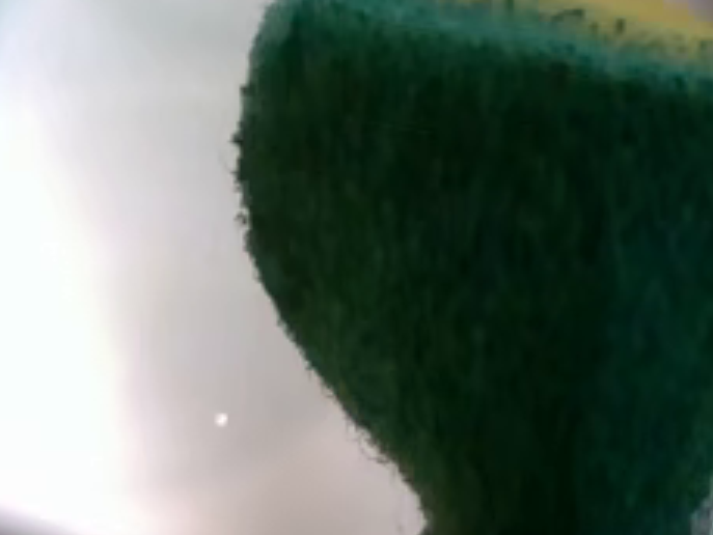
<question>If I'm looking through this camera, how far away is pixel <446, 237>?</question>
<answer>70 mm</answer>
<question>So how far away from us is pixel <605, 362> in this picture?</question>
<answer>68 mm</answer>
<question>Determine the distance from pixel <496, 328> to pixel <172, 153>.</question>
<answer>185 mm</answer>
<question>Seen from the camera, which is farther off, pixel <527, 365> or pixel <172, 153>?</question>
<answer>pixel <172, 153></answer>
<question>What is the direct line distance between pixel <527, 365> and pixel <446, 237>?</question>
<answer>10 mm</answer>
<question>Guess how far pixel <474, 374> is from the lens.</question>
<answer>72 mm</answer>
